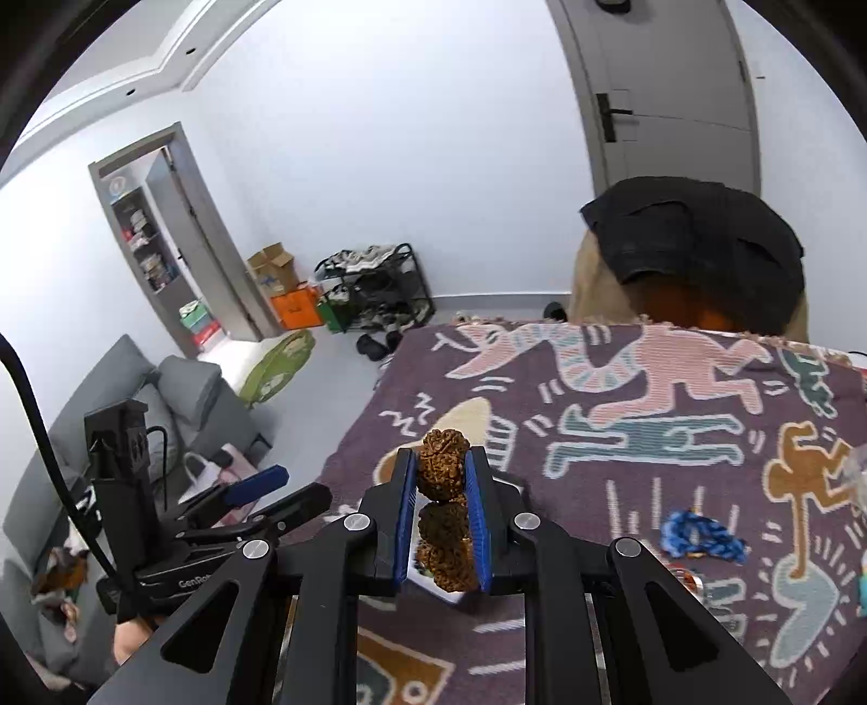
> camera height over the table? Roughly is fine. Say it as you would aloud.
thirty centimetres
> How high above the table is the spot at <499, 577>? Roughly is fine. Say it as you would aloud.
twenty-two centimetres
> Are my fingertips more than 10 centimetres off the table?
yep
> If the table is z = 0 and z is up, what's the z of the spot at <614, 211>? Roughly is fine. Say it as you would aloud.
eleven centimetres
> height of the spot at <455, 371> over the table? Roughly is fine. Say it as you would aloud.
zero centimetres
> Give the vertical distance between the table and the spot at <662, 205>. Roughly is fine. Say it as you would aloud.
twelve centimetres
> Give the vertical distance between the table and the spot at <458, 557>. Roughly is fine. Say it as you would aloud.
sixteen centimetres
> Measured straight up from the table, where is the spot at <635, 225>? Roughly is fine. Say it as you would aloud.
nine centimetres
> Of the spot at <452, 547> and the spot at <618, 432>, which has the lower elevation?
the spot at <618, 432>
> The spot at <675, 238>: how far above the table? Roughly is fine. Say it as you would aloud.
eight centimetres
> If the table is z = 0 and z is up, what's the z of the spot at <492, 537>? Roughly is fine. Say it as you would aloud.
twenty-two centimetres
